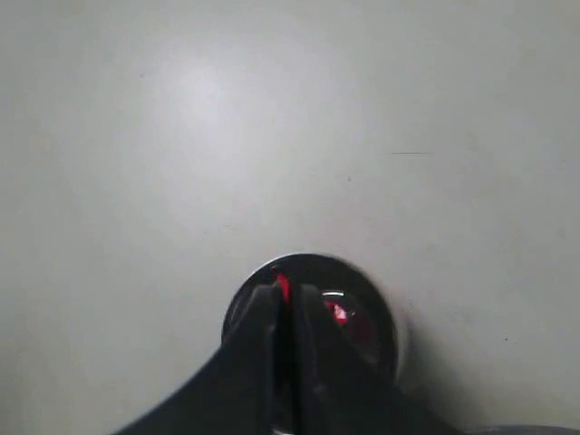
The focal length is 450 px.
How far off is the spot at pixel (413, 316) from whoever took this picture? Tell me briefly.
The depth of the spot at pixel (413, 316) is 22.9 cm.
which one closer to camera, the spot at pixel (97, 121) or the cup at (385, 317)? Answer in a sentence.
Between the spot at pixel (97, 121) and the cup at (385, 317), the one closer to the camera is the cup at (385, 317).
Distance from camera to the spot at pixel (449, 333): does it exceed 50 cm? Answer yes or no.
no
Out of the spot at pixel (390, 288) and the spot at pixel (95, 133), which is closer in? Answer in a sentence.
For the spot at pixel (390, 288) versus the spot at pixel (95, 133), closer to the camera is the spot at pixel (390, 288).
